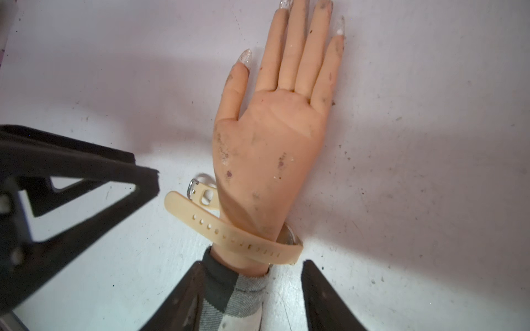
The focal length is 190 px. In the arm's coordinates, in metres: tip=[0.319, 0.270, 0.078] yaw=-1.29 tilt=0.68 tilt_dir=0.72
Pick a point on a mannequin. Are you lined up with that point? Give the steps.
Mannequin: pixel (267, 143)
Going straight down, the gripper lands at: (270, 257)
Gap right in the picture ≈ -0.004 m
Gap up in the picture ≈ 0.070 m
Picture right, in the arm's axes = (cos(yaw), sin(yaw)) = (cos(-1.29), sin(-1.29)) = (0.277, -0.961)
Picture up, in the arm's axes = (-sin(yaw), cos(yaw)) = (0.961, 0.277)
Move = gap right * picture right + gap up * picture up = -0.004 * (0.277, -0.961) + 0.070 * (0.961, 0.277) = (0.066, 0.023) m
Goal = tip + move = (0.319, 0.270) + (0.066, 0.023) = (0.385, 0.293) m
Distance to move = sqrt(0.066^2 + 0.023^2) = 0.070 m
Lined up (within 0.02 m)? 0.070 >= 0.02, so no
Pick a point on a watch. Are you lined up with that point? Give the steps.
Watch: pixel (230, 235)
Going straight down, the gripper lands at: (270, 257)
Gap right in the picture ≈ -0.023 m
Gap up in the picture ≈ 0.013 m
Picture right, in the arm's axes = (cos(yaw), sin(yaw)) = (cos(-1.29), sin(-1.29)) = (0.277, -0.961)
Picture up, in the arm's axes = (-sin(yaw), cos(yaw)) = (0.961, 0.277)
Move = gap right * picture right + gap up * picture up = -0.023 * (0.277, -0.961) + 0.013 * (0.961, 0.277) = (0.006, 0.026) m
Goal = tip + move = (0.319, 0.270) + (0.006, 0.026) = (0.325, 0.296) m
Distance to move = sqrt(0.006^2 + 0.026^2) = 0.027 m
Lined up (within 0.02 m)? 0.027 >= 0.02, so no
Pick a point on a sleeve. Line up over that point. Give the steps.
Sleeve: pixel (230, 298)
Going straight down, the gripper lands at: (270, 257)
Gap right in the picture ≈ -0.029 m
Gap up in the picture ≈ -0.029 m
Picture right, in the arm's axes = (cos(yaw), sin(yaw)) = (cos(-1.29), sin(-1.29)) = (0.277, -0.961)
Picture up, in the arm's axes = (-sin(yaw), cos(yaw)) = (0.961, 0.277)
Move = gap right * picture right + gap up * picture up = -0.029 * (0.277, -0.961) + (-0.029) * (0.961, 0.277) = (-0.036, 0.020) m
Goal = tip + move = (0.319, 0.270) + (-0.036, 0.020) = (0.283, 0.290) m
Distance to move = sqrt((-0.036)^2 + 0.020^2) = 0.041 m
Lined up before moving (within 0.02 m)? 0.041 >= 0.02, so no
